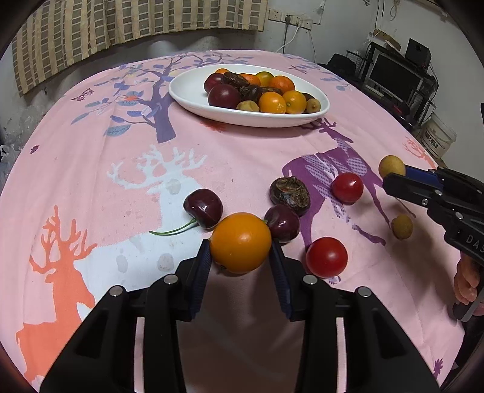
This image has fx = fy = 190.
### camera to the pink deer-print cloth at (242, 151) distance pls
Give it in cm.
About 18.8 cm.

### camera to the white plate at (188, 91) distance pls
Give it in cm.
That's 25.7 cm.

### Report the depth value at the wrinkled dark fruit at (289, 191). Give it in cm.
I'd say 14.5 cm.

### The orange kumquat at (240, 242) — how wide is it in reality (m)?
About 0.035 m.

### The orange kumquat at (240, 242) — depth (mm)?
The camera is 101 mm from the orange kumquat at (240, 242).

